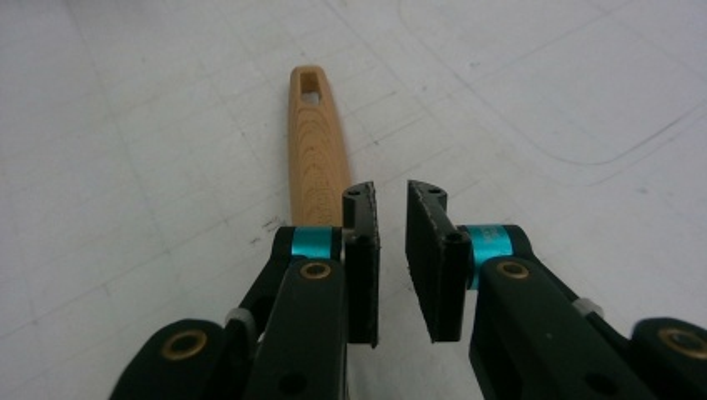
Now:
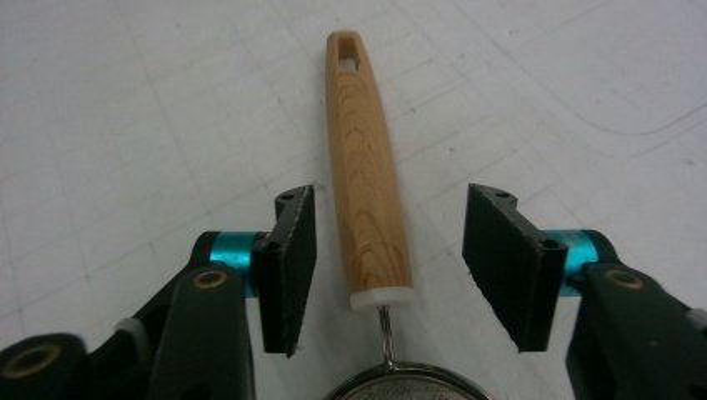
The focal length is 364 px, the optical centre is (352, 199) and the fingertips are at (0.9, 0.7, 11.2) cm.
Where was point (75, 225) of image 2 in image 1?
[25, 267]
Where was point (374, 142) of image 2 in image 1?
[332, 177]
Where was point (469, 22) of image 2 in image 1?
[432, 55]
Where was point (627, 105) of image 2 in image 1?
[584, 136]
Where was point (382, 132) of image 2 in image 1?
[342, 166]
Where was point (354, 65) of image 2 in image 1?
[317, 99]
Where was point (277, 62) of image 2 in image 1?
[242, 96]
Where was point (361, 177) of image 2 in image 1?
[317, 214]
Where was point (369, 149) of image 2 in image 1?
[327, 185]
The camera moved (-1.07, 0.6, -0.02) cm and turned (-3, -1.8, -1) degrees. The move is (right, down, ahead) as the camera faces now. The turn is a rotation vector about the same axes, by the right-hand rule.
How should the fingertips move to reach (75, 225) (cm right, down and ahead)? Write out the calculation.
Match in image 1: (25, 267)
Lens distortion: small
With the camera's turn undone = (25, 267) rotated by (3, 1.8, 1) degrees = (47, 240)
Shift in x = 47 - 75 = -28 px
Pixels from centre = 47 - 352 = -305 px
Depth = (focal length * move right - pixels from centre * move ahead) / shift = (364 * (-1.07) - (-305) * (-0.02)) / (-28) = (-389.48 - 6.1) / (-28) = -395.58 / (-28) = 14.1 cm
Right of the camera ≈ -10.9 cm
Down from the camera ≈ 1.0 cm
Offset = (right, down, depth) - fingertips = (-10.9, 1.0, 14.1) - (0.9, 0.7, 11.2) = (-11.8, 0.3, 2.9) cm
Is that point where the fingertips would close? no
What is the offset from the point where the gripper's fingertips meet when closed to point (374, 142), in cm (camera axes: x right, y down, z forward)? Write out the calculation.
Match in image 1: (332, 177)
Lens distortion: small
With the camera's turn undone = (332, 177) rotated by (3, 1.8, 1) degrees = (344, 158)
Shift in x = 344 - 374 = -30 px
Pixels from centre = 344 - 352 = -8 px
Depth = (focal length * move right - pixels from centre * move ahead) / shift = (364 * (-1.07) - (-8) * (-0.02)) / (-30) = (-389.48 - 0.16) / (-30) = -389.64 / (-30) = 13.0 cm
Right of the camera = (x - centre x) * depth / focal length = (374 - 352) * 13.0 / 364 = 0.8 cm
Down from the camera = (y - centre y) * depth / focal length = (142 - 199) * 13.0 / 364 = -2.0 cm
Offset = (right, down, depth) - fingertips = (0.8, -2.0, 13.0) - (0.9, 0.7, 11.2) = (-0.1, -2.7, 1.8) cm
Is that point where the fingertips would close? no
